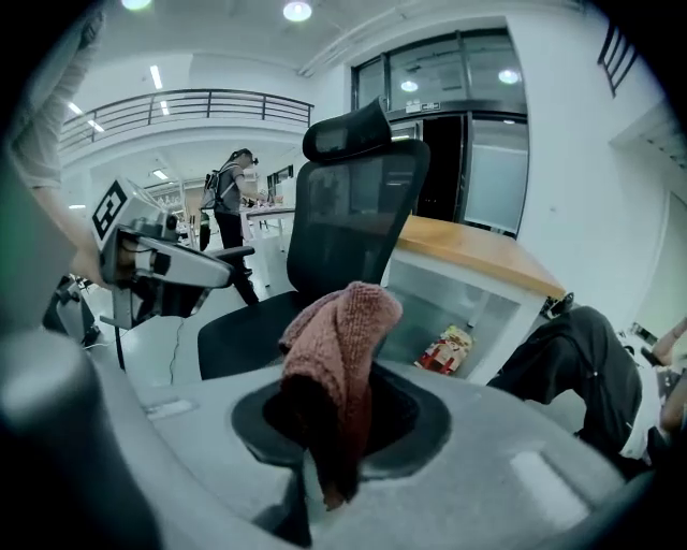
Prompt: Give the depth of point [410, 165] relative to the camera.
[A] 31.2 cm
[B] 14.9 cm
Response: [A]

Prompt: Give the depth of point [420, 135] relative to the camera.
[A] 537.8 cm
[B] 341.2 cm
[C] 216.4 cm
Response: [C]

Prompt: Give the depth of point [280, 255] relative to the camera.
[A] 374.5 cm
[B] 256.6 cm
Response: [B]

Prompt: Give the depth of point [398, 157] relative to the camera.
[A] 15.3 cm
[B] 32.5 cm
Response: [B]

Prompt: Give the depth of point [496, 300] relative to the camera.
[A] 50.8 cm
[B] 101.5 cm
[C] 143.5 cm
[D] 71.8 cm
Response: [C]

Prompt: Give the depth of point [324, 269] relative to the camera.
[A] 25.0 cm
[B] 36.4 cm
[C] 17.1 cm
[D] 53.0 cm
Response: [D]

